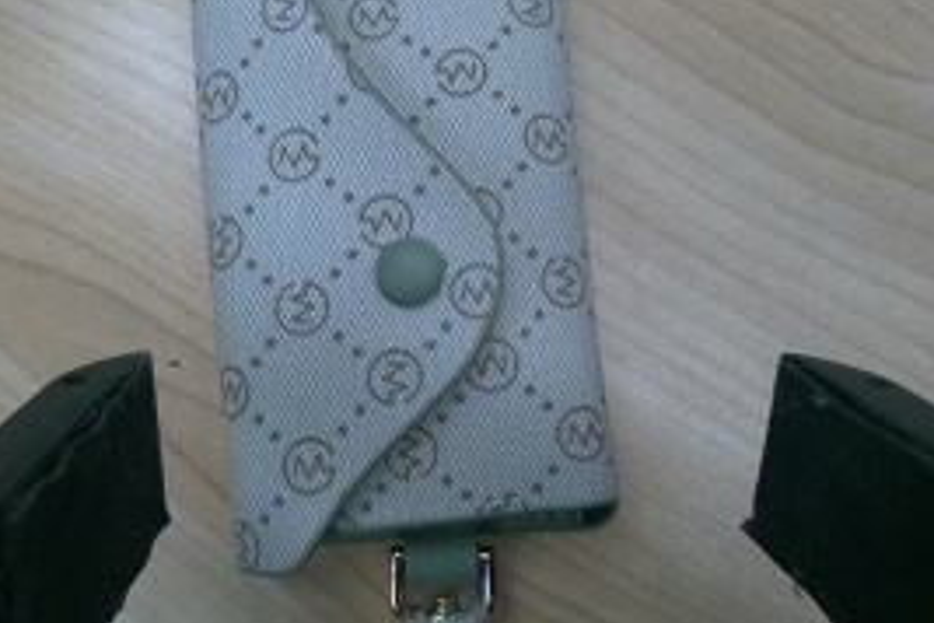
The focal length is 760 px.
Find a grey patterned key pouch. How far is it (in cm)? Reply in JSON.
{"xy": [407, 253], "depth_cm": 11.7}
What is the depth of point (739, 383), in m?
0.139
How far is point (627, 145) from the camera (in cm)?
14.4
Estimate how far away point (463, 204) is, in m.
0.117
